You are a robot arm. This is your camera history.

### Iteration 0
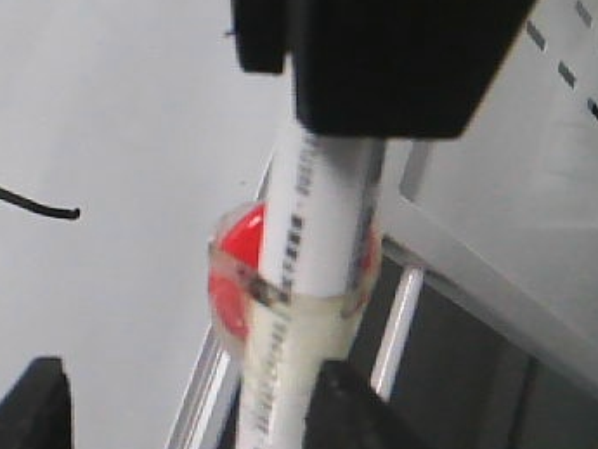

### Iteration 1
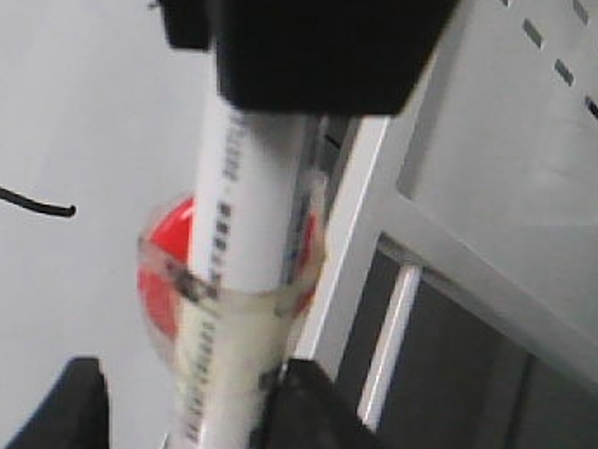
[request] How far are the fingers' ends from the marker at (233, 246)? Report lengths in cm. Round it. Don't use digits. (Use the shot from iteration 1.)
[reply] Three centimetres
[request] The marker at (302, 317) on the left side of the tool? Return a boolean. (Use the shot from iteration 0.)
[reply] False
